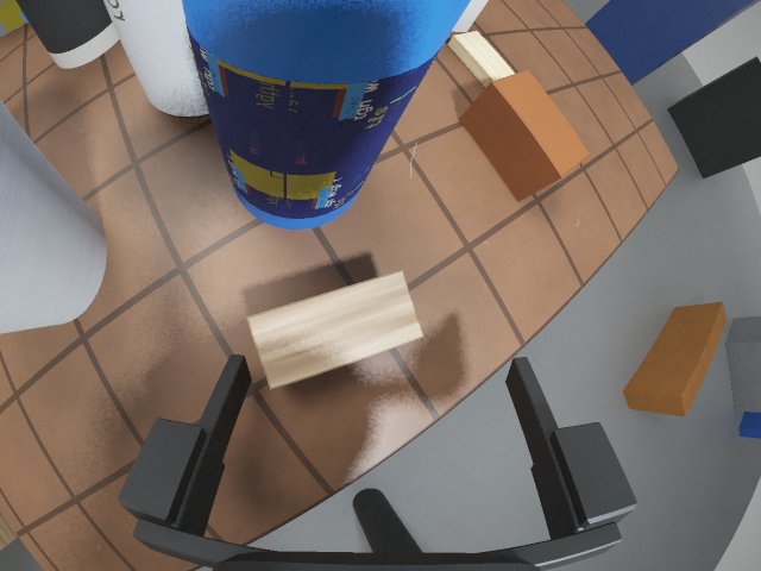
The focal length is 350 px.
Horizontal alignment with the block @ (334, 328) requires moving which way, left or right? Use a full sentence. From the hand's current position, the block @ (334, 328) is to the left.
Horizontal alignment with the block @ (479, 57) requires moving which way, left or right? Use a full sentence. From the hand's current position, the block @ (479, 57) is to the right.
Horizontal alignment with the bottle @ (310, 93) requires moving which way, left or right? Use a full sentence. From the hand's current position, the bottle @ (310, 93) is to the left.
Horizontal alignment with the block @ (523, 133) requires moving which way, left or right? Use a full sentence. From the hand's current position, the block @ (523, 133) is to the right.
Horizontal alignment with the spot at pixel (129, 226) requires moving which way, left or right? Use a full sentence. From the hand's current position, the spot at pixel (129, 226) is to the left.
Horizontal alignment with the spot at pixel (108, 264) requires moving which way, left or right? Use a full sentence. From the hand's current position, the spot at pixel (108, 264) is to the left.
